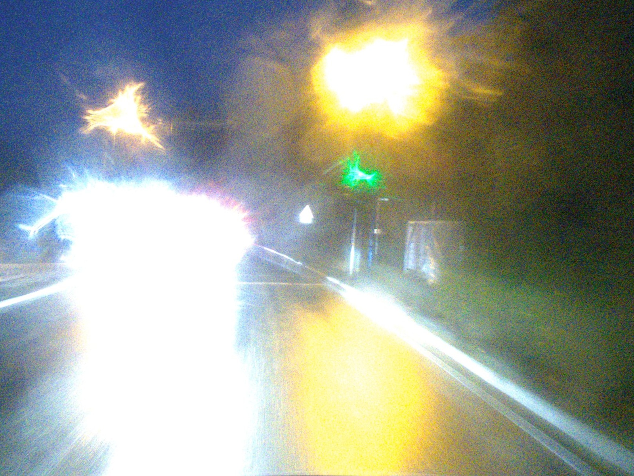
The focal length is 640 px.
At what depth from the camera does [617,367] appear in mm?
6889

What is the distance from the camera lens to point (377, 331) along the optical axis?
1003cm

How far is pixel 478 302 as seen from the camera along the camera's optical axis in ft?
36.4

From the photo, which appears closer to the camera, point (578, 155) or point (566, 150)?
point (578, 155)

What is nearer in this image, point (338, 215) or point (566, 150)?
point (566, 150)

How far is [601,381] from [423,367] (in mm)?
2003

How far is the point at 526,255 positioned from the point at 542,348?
4.60ft

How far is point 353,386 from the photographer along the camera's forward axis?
6.58m

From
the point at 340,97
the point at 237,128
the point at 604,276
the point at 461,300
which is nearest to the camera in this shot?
the point at 604,276

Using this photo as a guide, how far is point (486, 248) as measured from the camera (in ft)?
34.7

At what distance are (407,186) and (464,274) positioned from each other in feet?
65.2

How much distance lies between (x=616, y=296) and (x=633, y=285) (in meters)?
0.35

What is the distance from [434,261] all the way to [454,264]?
3.16m

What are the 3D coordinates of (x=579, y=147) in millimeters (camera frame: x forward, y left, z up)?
(6959, -2842, 930)

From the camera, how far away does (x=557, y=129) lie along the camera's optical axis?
6996 millimetres

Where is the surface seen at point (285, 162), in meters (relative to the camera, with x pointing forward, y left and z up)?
(40.69, 2.03, 4.57)

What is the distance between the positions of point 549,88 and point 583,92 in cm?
160

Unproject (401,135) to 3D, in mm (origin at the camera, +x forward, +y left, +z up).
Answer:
(35730, -4746, 5431)

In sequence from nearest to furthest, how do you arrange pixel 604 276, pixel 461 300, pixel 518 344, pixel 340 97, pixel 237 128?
1. pixel 604 276
2. pixel 518 344
3. pixel 461 300
4. pixel 237 128
5. pixel 340 97

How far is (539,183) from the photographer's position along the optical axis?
8941 millimetres

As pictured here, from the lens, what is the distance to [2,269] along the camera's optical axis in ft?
66.6

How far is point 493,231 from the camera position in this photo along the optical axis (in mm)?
11846

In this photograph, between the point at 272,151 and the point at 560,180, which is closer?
the point at 560,180
